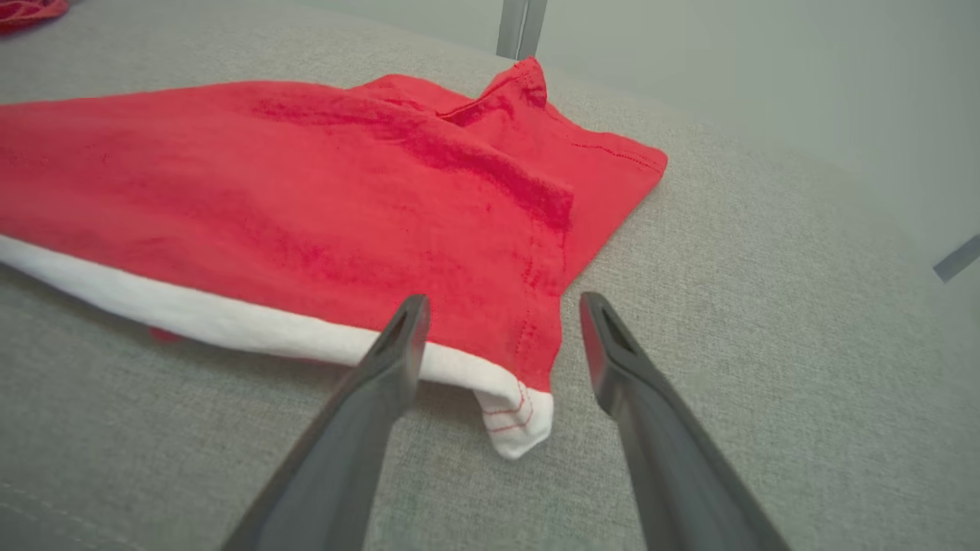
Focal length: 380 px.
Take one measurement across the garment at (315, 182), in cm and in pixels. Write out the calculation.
Real size: about 27.0 cm
Endpoints: (85, 98), (575, 278)
Apparent size = sqrt((575 - 85)^2 + (278 - 98)^2) = 522 px
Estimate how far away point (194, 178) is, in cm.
15.2
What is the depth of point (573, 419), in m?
0.151
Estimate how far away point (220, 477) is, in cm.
12.9
